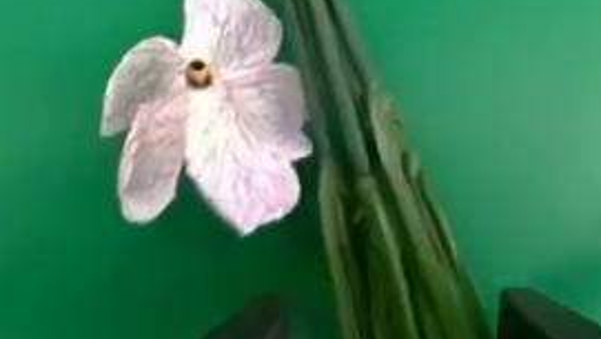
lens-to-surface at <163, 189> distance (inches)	4.2
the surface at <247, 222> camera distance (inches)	4.2
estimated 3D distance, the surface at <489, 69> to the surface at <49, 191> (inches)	2.8
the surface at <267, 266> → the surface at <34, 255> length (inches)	1.4
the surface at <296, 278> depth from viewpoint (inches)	4.6
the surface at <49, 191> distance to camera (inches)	4.3
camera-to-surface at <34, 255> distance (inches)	4.3
